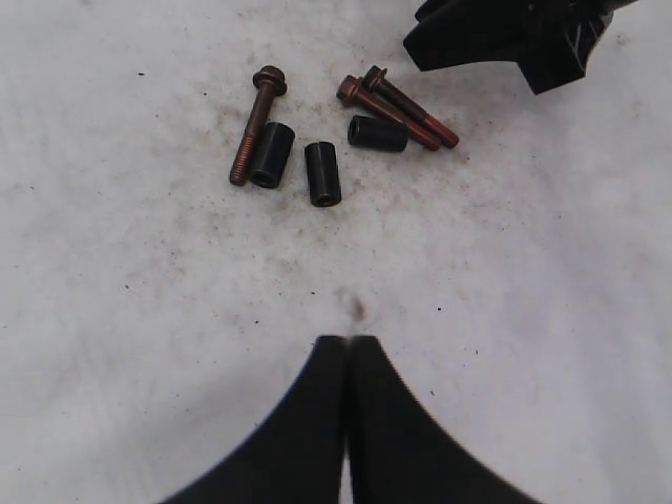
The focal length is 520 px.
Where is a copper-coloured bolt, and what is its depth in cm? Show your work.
Pixel: (374, 81)
Opposite edges: (367, 72), (458, 137)
Size in the image = sqrt((458 - 367)^2 + (137 - 72)^2) = 112 px
Actual size ≈ 7.2 cm
Distance = focal length * actual size / size in the image = 520 * 7.2 / 112 = 33.4 cm
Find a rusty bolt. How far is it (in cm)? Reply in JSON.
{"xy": [351, 91], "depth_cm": 32.1}
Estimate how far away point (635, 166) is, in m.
0.40
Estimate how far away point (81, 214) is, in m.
0.25
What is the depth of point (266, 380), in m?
0.25
